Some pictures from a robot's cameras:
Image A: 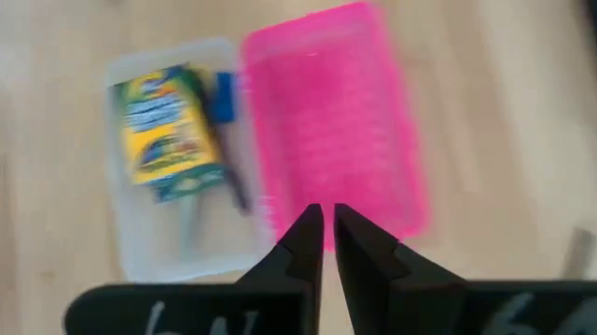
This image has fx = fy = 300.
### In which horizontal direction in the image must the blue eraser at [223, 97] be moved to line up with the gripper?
right

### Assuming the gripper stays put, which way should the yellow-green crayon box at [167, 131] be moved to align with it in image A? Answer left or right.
right

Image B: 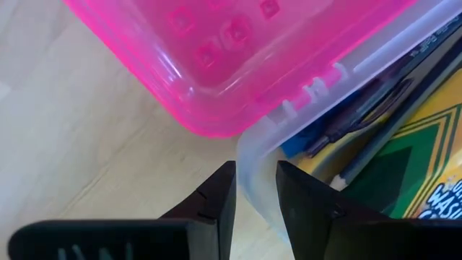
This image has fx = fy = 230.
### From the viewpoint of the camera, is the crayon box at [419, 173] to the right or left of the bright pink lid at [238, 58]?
right

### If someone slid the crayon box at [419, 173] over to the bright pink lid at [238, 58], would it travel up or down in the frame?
up

